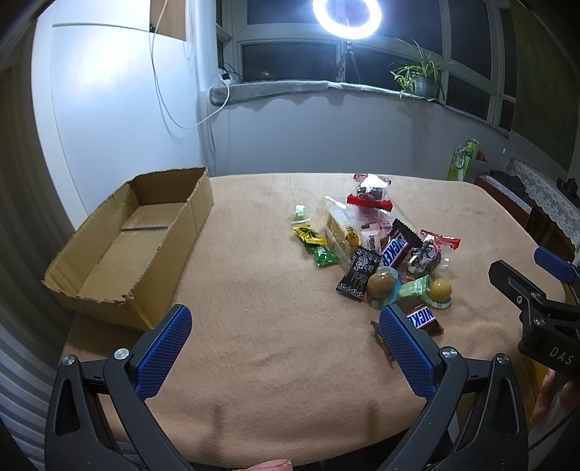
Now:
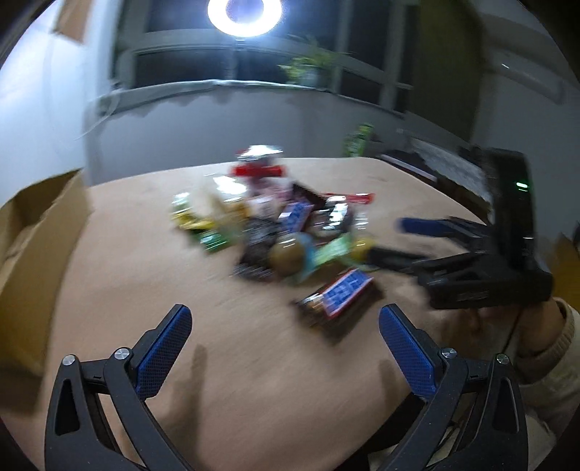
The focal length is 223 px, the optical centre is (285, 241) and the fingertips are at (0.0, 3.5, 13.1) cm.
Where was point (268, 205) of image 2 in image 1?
[374, 239]
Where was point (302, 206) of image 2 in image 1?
[401, 244]
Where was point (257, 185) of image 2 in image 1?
[367, 216]
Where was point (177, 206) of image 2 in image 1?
[296, 216]
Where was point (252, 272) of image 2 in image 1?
[351, 291]
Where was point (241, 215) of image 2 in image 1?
[352, 242]
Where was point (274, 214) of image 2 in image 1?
[377, 247]
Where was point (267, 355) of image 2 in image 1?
[344, 357]
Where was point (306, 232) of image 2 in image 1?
[399, 265]
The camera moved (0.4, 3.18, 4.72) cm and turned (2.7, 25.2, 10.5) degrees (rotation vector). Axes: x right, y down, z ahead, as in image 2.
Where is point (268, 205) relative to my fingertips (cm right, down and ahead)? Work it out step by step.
Match in image 1: (374, 239)
Lens distortion: small
With the camera's turn undone = (374, 239) rotated by (-2.7, -25.2, -10.5) degrees = (271, 243)
Shift in y = 243 − 205 = 38 px
Pixels from centre = 243 − 241 = 2 px
Depth = (focal length × move down − pixels from centre × move ahead) / shift = (223 × 3.18 − 2 × 4.72) / 38 = (709.14 − 9.44) / 38 = 699.7 / 38 = 18.4 cm
Right of the camera = (x − centre x) × depth / focal length = (268 − 285) × 18.4 / 223 = -1.4 cm
Down from the camera = (y − centre y) × depth / focal length = (205 − 241) × 18.4 / 223 = -3.0 cm
From the fingertips = (right, down, depth) − fingertips = (-1.4, -3.0, 18.4) − (0.0, 3.5, 13.1) = (-1.4, -6.5, 5.3) cm
Would the fingertips close on that exact spot? no
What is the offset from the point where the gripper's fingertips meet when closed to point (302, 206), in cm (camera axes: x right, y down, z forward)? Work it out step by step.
Match in image 1: (401, 244)
Lens distortion: significant, but it mostly cancels in the depth
With the camera's turn undone = (401, 244) rotated by (-2.7, -25.2, -10.5) degrees = (294, 243)
Shift in y = 243 − 206 = 37 px
Pixels from centre = 243 − 241 = 2 px
Depth = (focal length × move down − pixels from centre × move ahead) / shift = (223 × 3.18 − 2 × 4.72) / 37 = (709.14 − 9.44) / 37 = 699.7 / 37 = 18.9 cm
Right of the camera = (x − centre x) × depth / focal length = (302 − 285) × 18.9 / 223 = 1.4 cm
Down from the camera = (y − centre y) × depth / focal length = (206 − 241) × 18.9 / 223 = -3.0 cm
From the fingertips = (right, down, depth) − fingertips = (1.4, -3.0, 18.9) − (0.0, 3.5, 13.1) = (1.4, -6.5, 5.8) cm
Would the fingertips close on that exact spot? no
